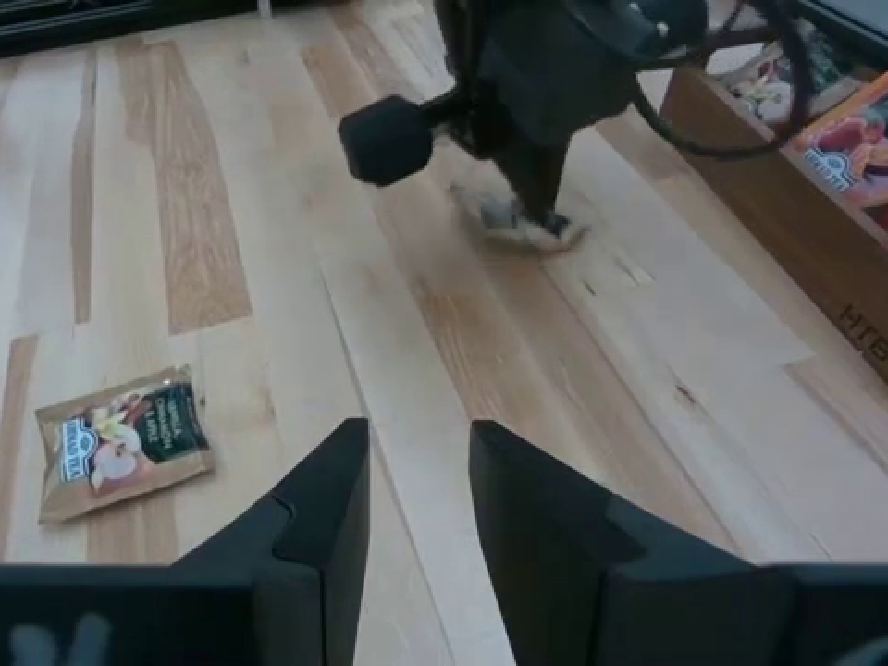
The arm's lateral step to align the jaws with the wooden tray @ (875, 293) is 23 cm right.
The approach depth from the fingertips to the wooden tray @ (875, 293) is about 18 cm.
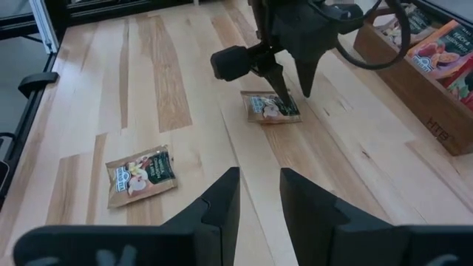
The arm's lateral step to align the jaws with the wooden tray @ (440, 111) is 23 cm right.
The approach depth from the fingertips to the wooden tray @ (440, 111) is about 18 cm.
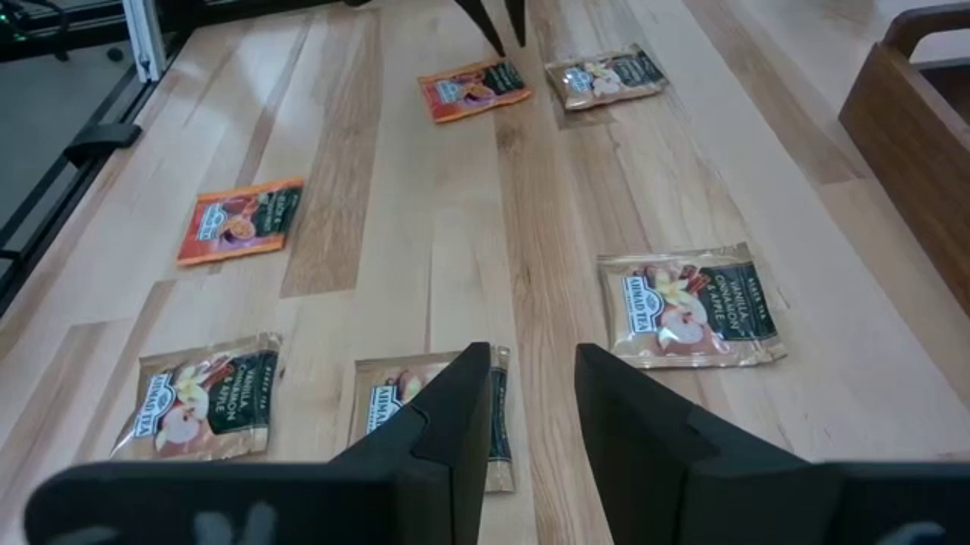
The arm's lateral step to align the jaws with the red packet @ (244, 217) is 17 cm left.
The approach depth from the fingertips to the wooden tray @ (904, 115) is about 17 cm.
